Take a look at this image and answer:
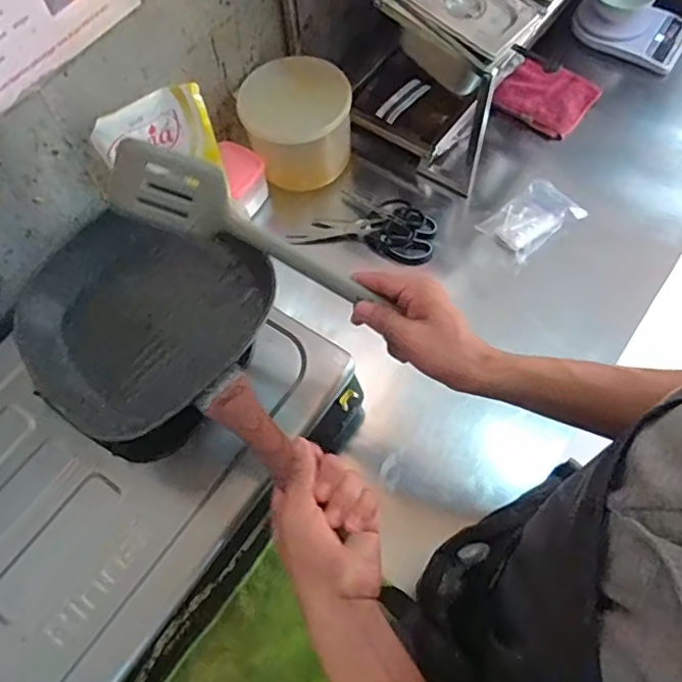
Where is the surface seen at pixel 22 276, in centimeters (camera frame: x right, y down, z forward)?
(-39.5, -8.1, 71.6)

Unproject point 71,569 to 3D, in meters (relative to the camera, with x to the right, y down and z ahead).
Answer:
(-0.268, 0.227, 0.574)

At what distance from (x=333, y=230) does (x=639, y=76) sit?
2.050 feet

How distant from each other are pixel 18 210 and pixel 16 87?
145 mm

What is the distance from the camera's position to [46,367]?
57.0 cm

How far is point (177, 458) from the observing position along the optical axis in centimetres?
63.6

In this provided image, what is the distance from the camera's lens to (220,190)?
21.07 inches

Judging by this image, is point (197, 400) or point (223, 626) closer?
point (197, 400)

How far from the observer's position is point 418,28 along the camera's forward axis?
729 millimetres

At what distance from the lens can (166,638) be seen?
0.577 meters

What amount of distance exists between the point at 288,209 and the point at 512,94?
0.423 m

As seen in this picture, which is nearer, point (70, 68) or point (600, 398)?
point (600, 398)

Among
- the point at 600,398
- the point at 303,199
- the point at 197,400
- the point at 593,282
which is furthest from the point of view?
the point at 303,199

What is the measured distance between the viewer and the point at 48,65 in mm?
602

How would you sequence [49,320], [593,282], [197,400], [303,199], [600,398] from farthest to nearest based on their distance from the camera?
[303,199] > [593,282] > [49,320] > [197,400] > [600,398]

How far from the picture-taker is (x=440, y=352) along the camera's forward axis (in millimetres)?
480

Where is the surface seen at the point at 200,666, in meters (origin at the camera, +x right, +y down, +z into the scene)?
(-0.152, 0.352, 0.624)

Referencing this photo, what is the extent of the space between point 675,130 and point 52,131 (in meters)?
0.986

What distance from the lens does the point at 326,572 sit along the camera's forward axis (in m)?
0.398

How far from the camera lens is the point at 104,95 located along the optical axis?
2.246 ft

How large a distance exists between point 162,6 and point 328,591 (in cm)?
66.5

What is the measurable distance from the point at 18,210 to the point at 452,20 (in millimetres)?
575

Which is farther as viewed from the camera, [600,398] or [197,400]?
[197,400]
